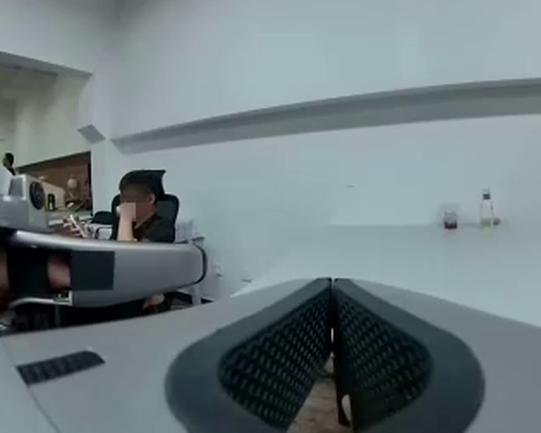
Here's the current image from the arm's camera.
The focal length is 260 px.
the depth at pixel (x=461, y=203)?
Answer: Approximately 1.127 meters.
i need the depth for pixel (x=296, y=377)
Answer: It's 0.097 meters away.
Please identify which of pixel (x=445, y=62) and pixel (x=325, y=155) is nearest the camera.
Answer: Pixel (x=445, y=62), it seems.
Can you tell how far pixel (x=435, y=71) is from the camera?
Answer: Close to 0.946 meters.
